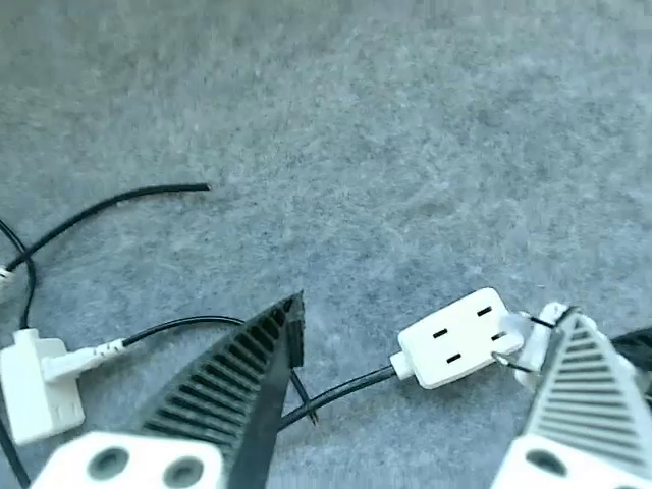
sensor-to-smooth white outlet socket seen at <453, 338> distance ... 21 cm.
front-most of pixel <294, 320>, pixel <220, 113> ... Pixel <294, 320>.
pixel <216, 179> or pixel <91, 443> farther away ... Pixel <216, 179>.
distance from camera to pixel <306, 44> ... 28 cm.
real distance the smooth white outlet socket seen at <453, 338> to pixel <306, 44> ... 19 cm.
